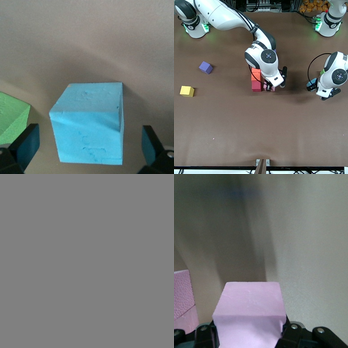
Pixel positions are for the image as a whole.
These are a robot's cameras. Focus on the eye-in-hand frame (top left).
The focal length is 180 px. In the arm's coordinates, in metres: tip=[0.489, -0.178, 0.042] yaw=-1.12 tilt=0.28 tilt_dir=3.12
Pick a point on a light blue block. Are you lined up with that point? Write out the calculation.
Light blue block: at (89, 127)
Spot straight below the gripper: (91, 134)
Gap right in the image: about 0.001 m
Gap up in the image: about 0.014 m
Image right, in the arm's axes = (cos(yaw), sin(yaw)) = (cos(-1.12), sin(-1.12)) = (0.436, -0.900)
Image up, in the arm's axes = (-sin(yaw), cos(yaw)) = (0.900, 0.436)
Move = gap right * image right + gap up * image up = 0.001 * (0.436, -0.900) + 0.014 * (0.900, 0.436) = (0.013, 0.005) m
New position = tip + move = (0.489, -0.178) + (0.013, 0.005) = (0.502, -0.173) m
Length of the move = sqrt(0.013^2 + 0.005^2) = 0.014 m
Lined up (within 0.02 m)? 0.014 < 0.02, so yes
